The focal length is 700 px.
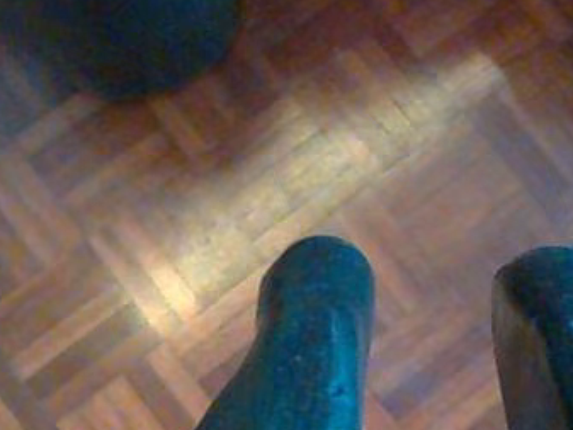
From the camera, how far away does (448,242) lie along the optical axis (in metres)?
0.629

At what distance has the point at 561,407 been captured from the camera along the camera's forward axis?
0.208 ft

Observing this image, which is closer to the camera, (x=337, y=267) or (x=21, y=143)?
(x=337, y=267)

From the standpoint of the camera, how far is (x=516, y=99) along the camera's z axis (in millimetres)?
643

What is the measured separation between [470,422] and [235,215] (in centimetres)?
28.8

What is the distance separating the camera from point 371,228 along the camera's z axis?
63.7cm

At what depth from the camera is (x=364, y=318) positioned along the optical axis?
87 mm

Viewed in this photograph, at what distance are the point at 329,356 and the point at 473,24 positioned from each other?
25.47 inches

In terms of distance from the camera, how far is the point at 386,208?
64.0 cm

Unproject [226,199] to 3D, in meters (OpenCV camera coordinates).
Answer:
(-0.054, -0.013, 0.654)

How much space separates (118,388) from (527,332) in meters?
0.596

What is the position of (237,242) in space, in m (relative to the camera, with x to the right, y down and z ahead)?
(-0.044, 0.027, 0.646)

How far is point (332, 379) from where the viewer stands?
0.066 m

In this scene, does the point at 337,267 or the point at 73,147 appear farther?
the point at 73,147

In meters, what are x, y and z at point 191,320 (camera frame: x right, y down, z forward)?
(-0.085, 0.097, 0.636)

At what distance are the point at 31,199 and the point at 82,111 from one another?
0.094 m

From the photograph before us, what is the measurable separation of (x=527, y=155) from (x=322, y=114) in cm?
20.2

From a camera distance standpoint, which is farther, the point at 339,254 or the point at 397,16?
the point at 397,16

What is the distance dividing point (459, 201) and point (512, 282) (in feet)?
1.842

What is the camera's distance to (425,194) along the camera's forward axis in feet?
2.094

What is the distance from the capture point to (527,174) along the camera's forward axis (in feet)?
2.074
